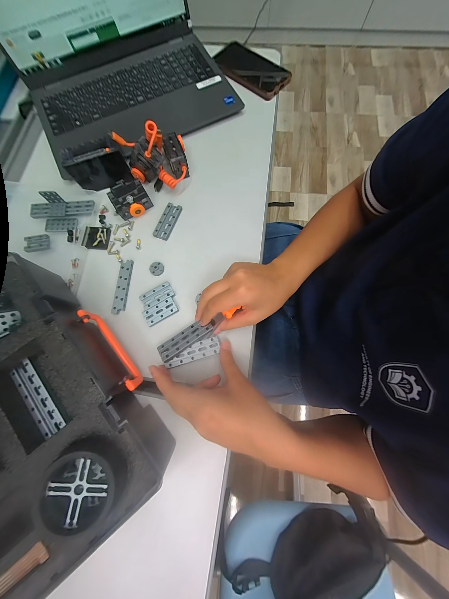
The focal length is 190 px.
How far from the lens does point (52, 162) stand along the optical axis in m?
0.345

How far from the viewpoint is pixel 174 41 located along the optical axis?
40.4 cm

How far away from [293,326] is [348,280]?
167 millimetres

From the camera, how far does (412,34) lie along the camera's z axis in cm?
122.2

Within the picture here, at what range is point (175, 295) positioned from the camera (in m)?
0.296

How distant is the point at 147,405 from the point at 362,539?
0.526 metres

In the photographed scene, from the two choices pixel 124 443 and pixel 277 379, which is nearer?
pixel 124 443

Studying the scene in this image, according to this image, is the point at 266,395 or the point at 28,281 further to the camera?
the point at 266,395

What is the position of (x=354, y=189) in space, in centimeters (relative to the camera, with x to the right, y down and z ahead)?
(20.5, -17.4, 30.6)

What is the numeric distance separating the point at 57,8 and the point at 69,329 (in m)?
0.566

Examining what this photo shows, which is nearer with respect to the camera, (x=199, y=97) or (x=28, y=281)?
(x=28, y=281)

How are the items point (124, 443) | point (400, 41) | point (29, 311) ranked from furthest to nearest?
1. point (400, 41)
2. point (29, 311)
3. point (124, 443)

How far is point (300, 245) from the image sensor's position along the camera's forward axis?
0.286 m

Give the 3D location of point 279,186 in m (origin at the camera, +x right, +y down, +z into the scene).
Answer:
(0.293, -0.608, 1.040)

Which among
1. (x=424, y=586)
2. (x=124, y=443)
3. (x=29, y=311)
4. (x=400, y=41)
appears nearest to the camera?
(x=124, y=443)

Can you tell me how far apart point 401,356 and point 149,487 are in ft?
0.937

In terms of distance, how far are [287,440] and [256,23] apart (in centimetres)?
204.6

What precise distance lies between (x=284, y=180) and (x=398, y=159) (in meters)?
0.971

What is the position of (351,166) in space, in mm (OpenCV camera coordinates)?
(691, -718, 1052)

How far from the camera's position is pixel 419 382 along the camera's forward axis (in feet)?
0.622

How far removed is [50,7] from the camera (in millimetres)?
335

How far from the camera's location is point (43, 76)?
38.1 cm

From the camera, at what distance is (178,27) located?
0.403 m
